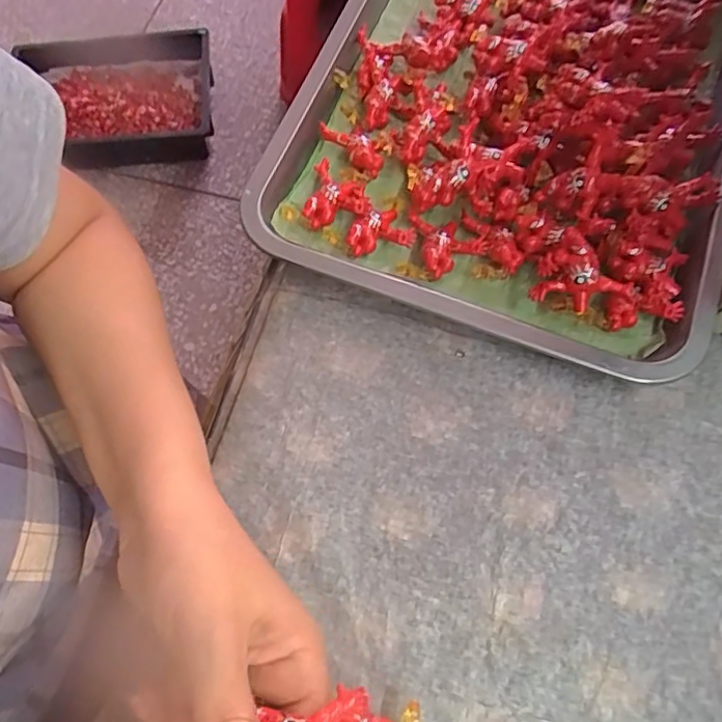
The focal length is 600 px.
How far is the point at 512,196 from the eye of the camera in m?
0.352

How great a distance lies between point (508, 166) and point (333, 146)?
106mm

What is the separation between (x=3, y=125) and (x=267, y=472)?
0.196m

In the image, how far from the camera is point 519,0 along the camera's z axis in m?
0.413

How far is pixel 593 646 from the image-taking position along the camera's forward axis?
27.4 centimetres

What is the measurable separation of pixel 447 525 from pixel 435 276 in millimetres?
137

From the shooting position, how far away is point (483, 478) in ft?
1.004

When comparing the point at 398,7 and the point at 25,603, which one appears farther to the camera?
the point at 398,7

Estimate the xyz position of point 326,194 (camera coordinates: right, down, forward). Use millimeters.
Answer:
(-21, -96, 352)

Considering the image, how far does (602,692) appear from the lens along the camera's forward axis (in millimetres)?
266

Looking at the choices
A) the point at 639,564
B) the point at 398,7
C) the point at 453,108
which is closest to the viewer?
the point at 639,564

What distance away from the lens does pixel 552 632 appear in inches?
10.89

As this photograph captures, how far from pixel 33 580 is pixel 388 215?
265mm

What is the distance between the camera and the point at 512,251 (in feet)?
1.122

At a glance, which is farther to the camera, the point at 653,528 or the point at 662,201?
the point at 662,201

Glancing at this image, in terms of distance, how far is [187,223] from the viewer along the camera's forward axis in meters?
1.259

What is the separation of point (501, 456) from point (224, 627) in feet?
0.567

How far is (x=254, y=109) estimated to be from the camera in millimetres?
1379

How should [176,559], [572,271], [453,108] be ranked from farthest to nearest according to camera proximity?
[453,108], [572,271], [176,559]

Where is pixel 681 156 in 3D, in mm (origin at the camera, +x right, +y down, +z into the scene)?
(186, -118, 369)

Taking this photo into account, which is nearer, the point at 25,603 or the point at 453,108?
the point at 25,603

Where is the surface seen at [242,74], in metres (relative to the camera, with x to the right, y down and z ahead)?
(-0.288, -0.685, 1.463)

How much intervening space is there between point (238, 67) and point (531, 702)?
1.548m
